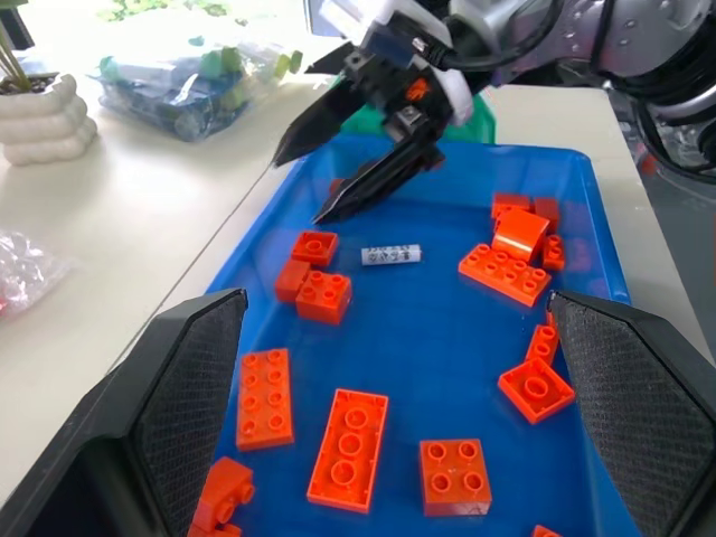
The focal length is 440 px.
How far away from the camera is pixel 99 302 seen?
0.344 m

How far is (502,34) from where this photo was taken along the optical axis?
247mm

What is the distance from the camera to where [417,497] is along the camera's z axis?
220 millimetres

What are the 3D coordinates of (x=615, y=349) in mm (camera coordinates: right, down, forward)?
(45, 14, 76)

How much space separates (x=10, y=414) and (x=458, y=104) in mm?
334

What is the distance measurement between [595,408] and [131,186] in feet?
1.693

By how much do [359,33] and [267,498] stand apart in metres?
0.239

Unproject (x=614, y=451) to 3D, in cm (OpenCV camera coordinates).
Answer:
(4.5, 3.2, 7.7)

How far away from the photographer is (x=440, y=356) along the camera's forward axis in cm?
28.0

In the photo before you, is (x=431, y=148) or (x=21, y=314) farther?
(x=21, y=314)

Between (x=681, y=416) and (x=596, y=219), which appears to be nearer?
(x=681, y=416)

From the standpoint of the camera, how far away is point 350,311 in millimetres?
313

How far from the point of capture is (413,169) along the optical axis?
0.972ft

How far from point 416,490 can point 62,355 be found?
0.259 metres

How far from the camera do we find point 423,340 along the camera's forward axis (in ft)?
0.954

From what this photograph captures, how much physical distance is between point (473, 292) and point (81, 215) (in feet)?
1.289

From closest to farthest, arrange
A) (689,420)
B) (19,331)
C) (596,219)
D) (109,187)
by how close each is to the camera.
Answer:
(689,420) < (596,219) < (19,331) < (109,187)

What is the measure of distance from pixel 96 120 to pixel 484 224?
55.6 centimetres

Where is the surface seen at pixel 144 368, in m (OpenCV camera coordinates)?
(-0.031, 0.014, 0.064)

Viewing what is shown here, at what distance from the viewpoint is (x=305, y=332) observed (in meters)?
0.301

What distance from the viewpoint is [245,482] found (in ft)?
0.693

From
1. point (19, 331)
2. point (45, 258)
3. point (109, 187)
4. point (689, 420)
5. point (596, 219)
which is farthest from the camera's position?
point (109, 187)

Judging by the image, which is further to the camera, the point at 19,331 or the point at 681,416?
the point at 19,331
